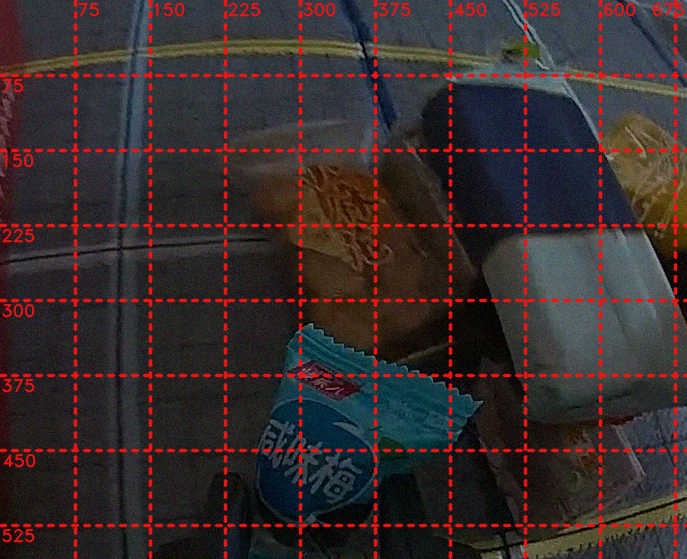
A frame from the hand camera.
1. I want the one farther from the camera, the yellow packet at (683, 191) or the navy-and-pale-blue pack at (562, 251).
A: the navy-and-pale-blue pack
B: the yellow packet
B
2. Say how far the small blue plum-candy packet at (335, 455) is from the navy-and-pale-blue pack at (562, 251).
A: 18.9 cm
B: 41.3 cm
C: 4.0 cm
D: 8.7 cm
D
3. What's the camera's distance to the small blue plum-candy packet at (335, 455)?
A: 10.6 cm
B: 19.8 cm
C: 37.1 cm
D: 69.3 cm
A
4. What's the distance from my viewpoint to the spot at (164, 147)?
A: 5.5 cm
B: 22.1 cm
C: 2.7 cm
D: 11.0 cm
B
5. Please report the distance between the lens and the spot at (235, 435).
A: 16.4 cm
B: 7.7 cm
A
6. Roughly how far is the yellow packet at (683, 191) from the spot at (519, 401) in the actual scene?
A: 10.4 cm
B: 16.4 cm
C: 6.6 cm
A
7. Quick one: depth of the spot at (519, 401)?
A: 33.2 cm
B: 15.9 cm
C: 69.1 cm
B
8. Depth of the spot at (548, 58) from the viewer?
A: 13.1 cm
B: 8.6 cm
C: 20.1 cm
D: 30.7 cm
D
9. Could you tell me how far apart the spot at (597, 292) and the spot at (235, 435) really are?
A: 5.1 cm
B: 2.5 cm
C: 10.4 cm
C
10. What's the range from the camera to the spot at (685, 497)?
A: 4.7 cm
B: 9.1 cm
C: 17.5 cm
C
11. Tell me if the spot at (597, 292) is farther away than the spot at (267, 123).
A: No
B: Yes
A
